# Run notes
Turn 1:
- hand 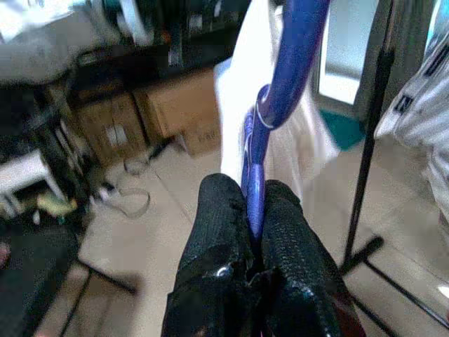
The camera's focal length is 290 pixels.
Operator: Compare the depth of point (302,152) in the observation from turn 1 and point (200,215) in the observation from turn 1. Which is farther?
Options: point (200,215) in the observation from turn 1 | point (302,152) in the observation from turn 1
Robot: point (302,152) in the observation from turn 1
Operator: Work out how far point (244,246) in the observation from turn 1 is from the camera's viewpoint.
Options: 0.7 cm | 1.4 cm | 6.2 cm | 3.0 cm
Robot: 6.2 cm
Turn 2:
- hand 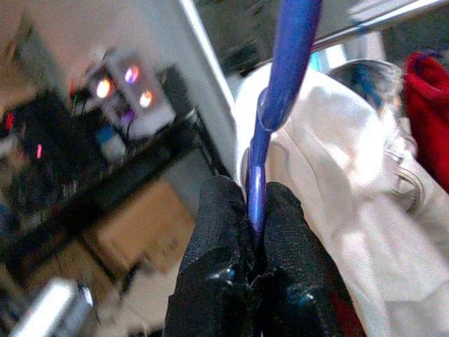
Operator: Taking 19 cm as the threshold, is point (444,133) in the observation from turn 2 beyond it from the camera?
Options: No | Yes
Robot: Yes
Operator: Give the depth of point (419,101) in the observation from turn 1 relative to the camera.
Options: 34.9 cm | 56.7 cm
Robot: 56.7 cm
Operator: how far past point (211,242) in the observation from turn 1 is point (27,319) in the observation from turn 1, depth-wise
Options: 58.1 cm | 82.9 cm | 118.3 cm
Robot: 58.1 cm
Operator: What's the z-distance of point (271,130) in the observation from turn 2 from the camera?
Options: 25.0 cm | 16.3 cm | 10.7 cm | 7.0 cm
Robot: 7.0 cm
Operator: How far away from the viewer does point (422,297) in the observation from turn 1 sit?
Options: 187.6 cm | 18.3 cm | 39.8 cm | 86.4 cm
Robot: 86.4 cm
